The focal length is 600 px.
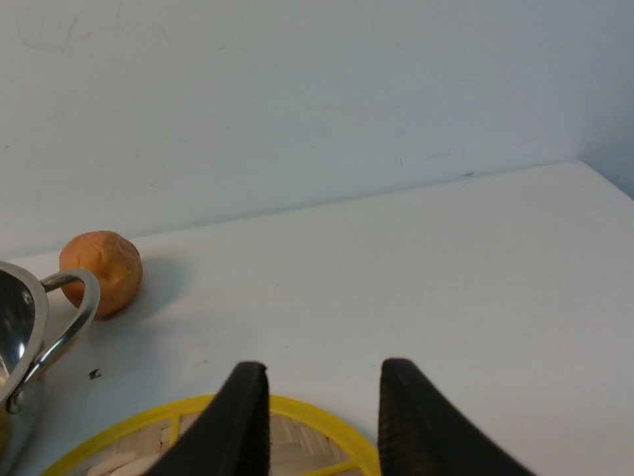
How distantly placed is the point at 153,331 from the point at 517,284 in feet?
0.907

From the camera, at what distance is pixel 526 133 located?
1.924 ft

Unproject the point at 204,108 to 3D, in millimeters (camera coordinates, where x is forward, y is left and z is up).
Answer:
(544, 102, 117)

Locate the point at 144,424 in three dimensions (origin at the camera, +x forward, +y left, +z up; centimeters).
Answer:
(35.4, 10.3, -11.1)

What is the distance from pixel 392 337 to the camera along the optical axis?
41.6 centimetres

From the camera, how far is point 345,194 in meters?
0.602

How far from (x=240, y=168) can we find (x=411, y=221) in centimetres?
17.0

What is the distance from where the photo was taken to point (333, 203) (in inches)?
23.51

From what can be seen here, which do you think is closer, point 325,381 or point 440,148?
point 325,381

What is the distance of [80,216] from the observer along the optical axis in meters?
0.591

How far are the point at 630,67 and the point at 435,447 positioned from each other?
581 mm

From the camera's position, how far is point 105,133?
54.8 centimetres

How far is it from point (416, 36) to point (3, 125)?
0.376 m

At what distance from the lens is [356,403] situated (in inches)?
14.52

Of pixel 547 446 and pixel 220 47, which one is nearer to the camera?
pixel 547 446

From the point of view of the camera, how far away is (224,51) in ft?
1.706

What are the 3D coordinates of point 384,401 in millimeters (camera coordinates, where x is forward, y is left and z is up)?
(108, -12, -29)

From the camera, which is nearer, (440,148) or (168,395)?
(168,395)

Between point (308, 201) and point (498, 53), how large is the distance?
0.221 m

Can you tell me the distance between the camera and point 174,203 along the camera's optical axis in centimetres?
59.2

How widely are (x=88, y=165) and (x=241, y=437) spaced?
0.528 meters
